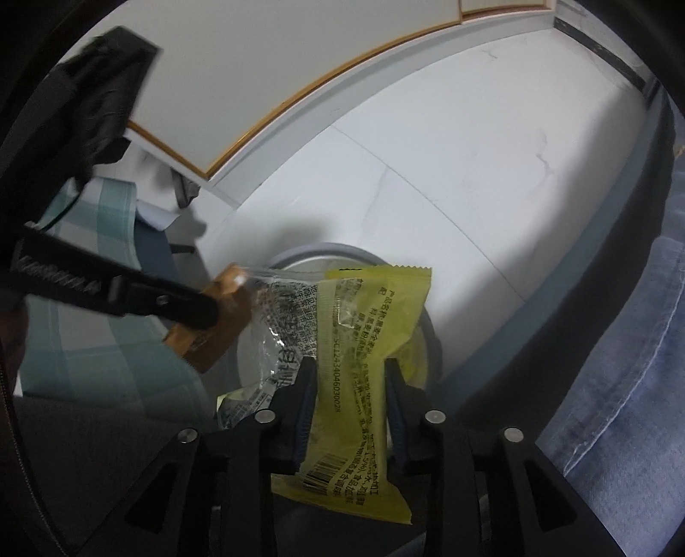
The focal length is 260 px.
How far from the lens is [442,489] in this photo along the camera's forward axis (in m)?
0.047

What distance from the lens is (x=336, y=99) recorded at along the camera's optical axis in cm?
44.9

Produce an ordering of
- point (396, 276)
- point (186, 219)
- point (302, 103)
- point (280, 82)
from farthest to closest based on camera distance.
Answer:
point (186, 219) > point (302, 103) > point (280, 82) > point (396, 276)

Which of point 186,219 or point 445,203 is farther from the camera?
point 186,219

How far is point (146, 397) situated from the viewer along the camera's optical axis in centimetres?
18.2

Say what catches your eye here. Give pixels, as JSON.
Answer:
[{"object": "bin", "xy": [342, 251]}]

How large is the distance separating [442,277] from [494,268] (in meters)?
0.104

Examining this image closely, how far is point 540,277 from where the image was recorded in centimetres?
40.6

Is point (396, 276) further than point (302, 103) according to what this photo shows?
No

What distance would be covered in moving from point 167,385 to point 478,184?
59.7cm

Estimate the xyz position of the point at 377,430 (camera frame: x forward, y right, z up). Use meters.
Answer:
(0.097, 0.011, -0.054)

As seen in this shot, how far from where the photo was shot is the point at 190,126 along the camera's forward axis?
309mm

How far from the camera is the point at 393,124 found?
0.514m

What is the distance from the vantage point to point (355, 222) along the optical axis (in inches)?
19.79

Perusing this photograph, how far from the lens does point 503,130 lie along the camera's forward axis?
17.61 inches

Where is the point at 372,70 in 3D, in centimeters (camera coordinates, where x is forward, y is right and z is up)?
(41.9, 5.1, 49.9)

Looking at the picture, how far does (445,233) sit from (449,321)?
0.161 metres

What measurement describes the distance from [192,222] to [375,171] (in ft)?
1.657
